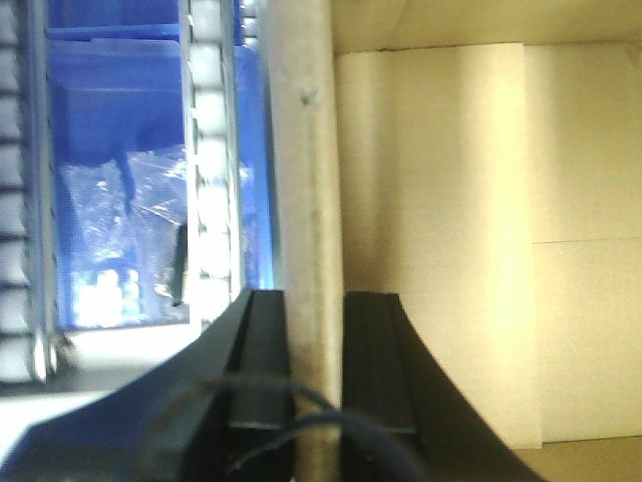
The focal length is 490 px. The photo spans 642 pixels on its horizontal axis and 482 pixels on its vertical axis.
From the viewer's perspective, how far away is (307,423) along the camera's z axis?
8.2 cm

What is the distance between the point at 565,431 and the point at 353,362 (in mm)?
292

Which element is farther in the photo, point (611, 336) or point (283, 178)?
point (611, 336)

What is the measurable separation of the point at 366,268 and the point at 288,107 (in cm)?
24.3

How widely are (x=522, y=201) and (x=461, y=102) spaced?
0.073m

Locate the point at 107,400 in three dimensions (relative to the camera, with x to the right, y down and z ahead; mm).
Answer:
(-29, 26, 72)

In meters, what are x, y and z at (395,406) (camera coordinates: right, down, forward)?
(0.014, 0.029, 0.077)

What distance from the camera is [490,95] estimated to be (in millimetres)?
316

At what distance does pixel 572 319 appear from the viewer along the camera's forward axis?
0.315 meters

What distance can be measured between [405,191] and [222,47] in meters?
0.181

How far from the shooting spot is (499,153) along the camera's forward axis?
31.5 cm

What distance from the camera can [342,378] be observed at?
0.284ft

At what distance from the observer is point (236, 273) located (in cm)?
36.8

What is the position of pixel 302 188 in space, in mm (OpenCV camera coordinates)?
(-1, -5, 81)

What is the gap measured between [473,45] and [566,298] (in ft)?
0.562

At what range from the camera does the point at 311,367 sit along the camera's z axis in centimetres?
8.6

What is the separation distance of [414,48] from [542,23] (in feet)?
0.241

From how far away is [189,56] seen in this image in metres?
0.372

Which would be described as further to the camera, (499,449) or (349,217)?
(349,217)

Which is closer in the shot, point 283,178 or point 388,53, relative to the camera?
point 283,178

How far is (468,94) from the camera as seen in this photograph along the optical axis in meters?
0.315
